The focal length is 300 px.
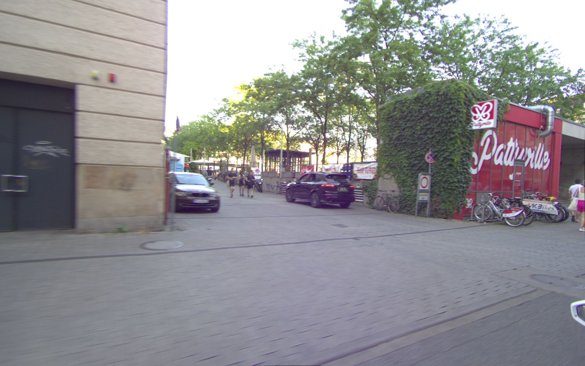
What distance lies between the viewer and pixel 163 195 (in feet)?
26.2

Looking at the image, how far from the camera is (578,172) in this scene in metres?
22.4

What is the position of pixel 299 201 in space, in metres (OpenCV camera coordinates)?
(0.25, 0.88, 16.85)

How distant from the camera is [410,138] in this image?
44.1 feet

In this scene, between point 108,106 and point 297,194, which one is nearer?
point 108,106

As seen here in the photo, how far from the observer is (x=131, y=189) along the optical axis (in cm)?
690

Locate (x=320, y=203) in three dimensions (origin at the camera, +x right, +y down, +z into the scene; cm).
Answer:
(133, 94, 1572)

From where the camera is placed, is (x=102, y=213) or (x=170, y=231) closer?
(x=102, y=213)

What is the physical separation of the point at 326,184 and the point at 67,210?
9.79 meters

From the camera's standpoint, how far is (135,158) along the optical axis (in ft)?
22.8

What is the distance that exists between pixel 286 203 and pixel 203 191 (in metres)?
5.54

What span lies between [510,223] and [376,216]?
4.91 m

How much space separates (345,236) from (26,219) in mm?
7298

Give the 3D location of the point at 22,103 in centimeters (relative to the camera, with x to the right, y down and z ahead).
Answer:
(-581, -167, 639)

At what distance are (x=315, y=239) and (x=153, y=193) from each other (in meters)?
4.03

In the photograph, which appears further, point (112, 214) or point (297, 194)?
point (297, 194)

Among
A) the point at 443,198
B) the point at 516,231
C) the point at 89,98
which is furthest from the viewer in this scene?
the point at 443,198

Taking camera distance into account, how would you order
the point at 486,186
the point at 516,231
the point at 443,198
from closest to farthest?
the point at 516,231 < the point at 443,198 < the point at 486,186

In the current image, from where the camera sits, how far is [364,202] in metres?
16.0

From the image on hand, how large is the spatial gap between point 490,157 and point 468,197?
2309mm

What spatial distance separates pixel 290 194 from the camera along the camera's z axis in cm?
1693

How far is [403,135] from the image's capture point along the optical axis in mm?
13675

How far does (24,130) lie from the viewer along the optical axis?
645 cm
